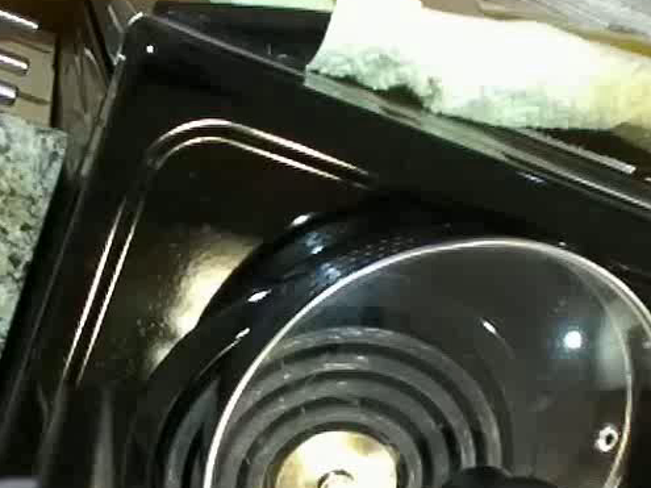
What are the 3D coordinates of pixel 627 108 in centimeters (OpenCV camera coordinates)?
(13.9, -6.2, 48.1)

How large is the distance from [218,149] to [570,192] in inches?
5.73

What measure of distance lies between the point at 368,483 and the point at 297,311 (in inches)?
3.73

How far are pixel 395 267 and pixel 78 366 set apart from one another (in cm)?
13.2

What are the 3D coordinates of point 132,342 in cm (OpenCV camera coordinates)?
(-7.8, 4.0, 38.2)

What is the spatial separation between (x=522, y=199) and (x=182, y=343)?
5.85 inches

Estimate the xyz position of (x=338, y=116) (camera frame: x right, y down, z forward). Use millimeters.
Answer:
(4, -48, 375)

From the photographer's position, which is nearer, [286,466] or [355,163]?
[355,163]

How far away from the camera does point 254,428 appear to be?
1.304 ft

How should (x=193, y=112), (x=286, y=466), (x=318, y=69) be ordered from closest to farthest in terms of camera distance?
(x=193, y=112) < (x=286, y=466) < (x=318, y=69)

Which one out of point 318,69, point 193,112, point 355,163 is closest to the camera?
point 193,112

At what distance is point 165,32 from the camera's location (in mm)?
359

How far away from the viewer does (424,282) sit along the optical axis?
39.6cm

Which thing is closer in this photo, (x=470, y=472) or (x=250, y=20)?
(x=470, y=472)

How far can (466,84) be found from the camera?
1.501 feet

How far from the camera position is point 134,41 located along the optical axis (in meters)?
0.352

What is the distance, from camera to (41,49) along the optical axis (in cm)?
90.4

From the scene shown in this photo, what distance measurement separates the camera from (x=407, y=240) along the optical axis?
1.236 ft

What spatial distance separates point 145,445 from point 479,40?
0.765 ft

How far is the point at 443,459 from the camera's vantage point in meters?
0.420

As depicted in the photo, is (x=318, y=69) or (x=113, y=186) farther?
(x=318, y=69)

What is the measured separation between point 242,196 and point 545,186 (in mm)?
123

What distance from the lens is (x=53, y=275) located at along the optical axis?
1.192 ft
